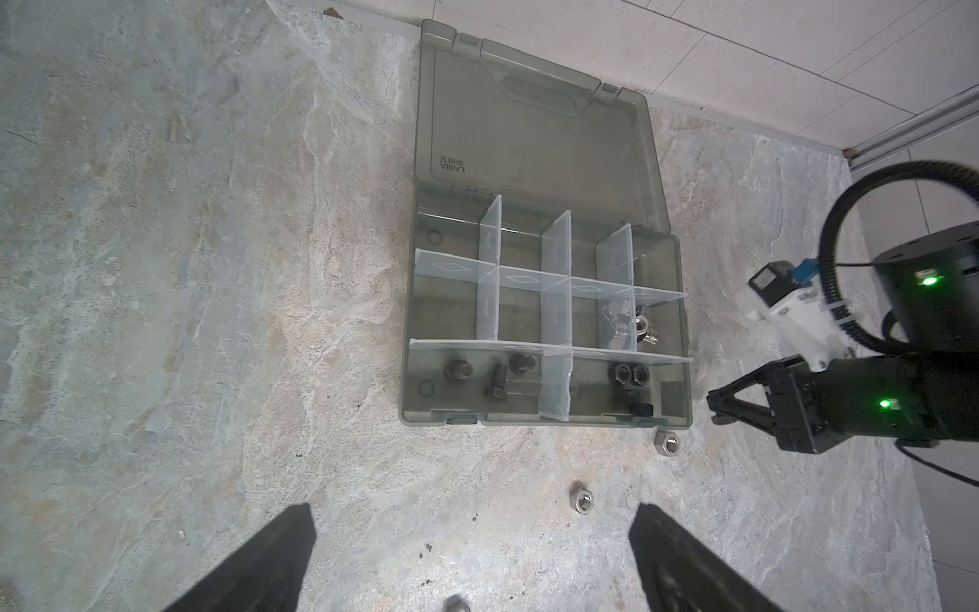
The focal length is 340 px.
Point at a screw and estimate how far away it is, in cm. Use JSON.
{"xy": [494, 393], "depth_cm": 32.4}
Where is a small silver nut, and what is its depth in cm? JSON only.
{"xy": [668, 442], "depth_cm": 39.4}
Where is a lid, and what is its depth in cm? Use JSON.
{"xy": [532, 132], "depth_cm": 40.8}
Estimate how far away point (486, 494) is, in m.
0.326
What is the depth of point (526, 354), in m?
0.356
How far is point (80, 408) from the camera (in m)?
0.247
